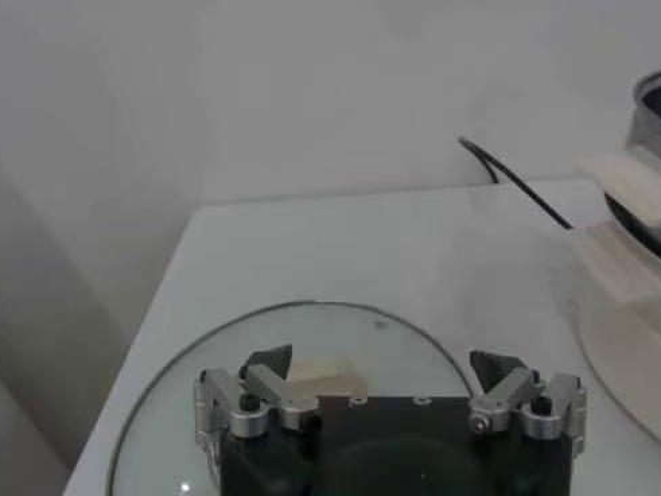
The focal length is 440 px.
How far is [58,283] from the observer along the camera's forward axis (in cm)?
72.1

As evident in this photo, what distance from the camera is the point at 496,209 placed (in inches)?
23.44

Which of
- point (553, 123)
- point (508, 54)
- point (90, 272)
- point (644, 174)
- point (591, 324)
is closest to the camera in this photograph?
point (644, 174)

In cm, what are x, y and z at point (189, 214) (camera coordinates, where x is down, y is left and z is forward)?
(-4.9, 20.7, 66.7)

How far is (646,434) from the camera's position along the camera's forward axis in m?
0.318

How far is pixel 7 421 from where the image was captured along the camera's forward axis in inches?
24.84

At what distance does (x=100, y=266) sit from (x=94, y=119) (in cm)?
23.5

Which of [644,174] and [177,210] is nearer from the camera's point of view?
[644,174]

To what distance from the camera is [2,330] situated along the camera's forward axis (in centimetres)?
77.0

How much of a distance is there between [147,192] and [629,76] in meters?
0.688

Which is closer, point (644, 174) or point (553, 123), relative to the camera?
point (644, 174)

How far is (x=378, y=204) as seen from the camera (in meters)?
0.628

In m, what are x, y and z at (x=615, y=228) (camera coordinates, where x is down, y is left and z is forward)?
(-0.014, -0.206, 0.305)

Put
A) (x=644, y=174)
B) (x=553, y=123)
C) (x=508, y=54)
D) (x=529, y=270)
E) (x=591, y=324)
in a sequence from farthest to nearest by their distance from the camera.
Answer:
(x=553, y=123) → (x=508, y=54) → (x=529, y=270) → (x=591, y=324) → (x=644, y=174)

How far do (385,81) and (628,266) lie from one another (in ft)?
1.284

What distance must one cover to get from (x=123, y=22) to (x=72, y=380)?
0.649 meters

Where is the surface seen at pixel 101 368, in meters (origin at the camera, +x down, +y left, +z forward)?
(0.221, 0.418, 0.835)

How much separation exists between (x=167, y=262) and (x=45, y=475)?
1.204 feet

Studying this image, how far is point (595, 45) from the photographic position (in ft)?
1.808

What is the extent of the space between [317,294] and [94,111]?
37.4 cm

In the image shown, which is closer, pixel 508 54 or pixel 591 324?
pixel 591 324

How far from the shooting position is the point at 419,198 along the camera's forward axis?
63.2 cm

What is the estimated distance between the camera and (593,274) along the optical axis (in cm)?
29.1
